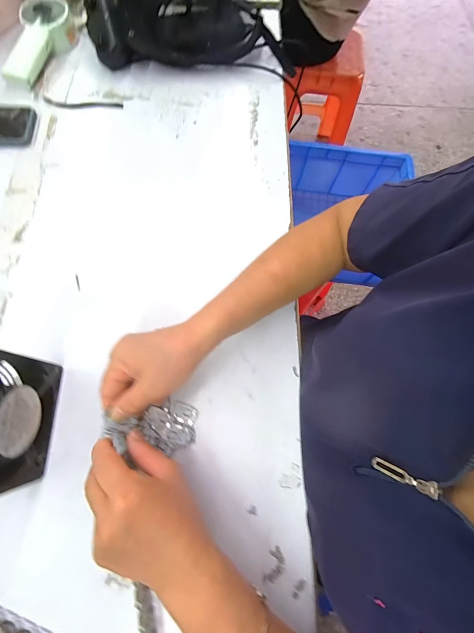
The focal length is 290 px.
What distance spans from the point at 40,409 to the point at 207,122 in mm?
475

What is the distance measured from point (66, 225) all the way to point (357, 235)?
1.245ft

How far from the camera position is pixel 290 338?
14.30 inches

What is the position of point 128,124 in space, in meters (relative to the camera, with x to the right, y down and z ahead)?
(-0.174, -0.307, 0.459)

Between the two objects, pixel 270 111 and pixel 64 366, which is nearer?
pixel 64 366

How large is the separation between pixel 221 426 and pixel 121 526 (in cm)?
14.1

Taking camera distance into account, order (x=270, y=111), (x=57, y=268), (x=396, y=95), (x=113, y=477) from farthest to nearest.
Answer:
(x=396, y=95) → (x=270, y=111) → (x=57, y=268) → (x=113, y=477)

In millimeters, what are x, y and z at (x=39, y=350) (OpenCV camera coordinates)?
(-237, 40, 343)

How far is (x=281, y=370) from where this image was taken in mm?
350

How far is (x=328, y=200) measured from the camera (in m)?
0.818

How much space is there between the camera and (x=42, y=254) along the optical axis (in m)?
0.384

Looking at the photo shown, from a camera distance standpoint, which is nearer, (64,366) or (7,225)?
(64,366)

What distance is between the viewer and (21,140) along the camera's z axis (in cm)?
43.6

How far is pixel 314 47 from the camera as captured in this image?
94.6cm

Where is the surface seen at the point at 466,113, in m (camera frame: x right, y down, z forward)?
(1.300, -1.148, 1.622)

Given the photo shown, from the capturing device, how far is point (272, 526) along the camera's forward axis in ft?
0.980

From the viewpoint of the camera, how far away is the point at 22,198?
0.418 meters

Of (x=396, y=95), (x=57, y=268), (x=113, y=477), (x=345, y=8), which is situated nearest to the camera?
(x=113, y=477)

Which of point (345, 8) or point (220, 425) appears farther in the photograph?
point (345, 8)

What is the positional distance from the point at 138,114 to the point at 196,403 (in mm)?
465

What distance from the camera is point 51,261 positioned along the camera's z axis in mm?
381

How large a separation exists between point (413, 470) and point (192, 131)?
52.1cm
